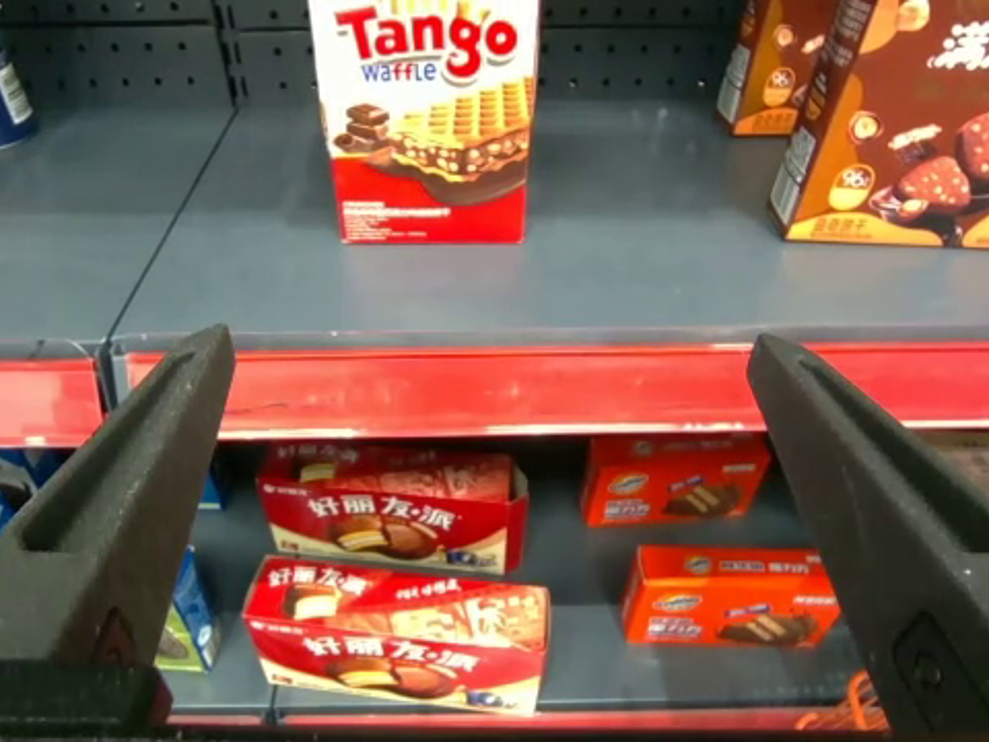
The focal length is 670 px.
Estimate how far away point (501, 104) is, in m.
0.34
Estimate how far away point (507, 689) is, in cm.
55.9
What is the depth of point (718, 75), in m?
0.54
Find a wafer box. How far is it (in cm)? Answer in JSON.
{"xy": [419, 114], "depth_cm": 34.6}
